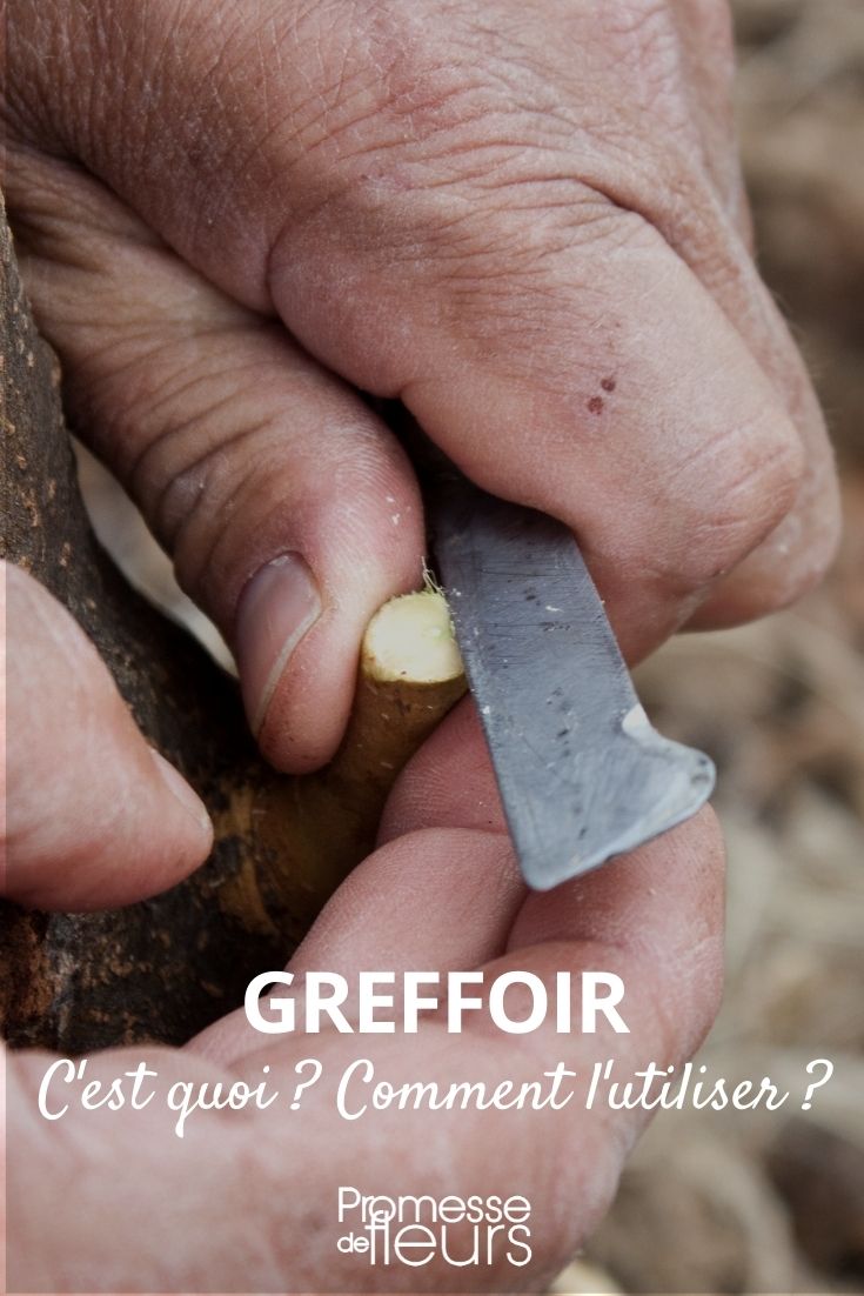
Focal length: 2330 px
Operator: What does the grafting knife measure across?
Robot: 1.8 centimetres
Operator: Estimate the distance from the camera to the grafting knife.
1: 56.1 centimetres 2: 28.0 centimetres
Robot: 2: 28.0 centimetres
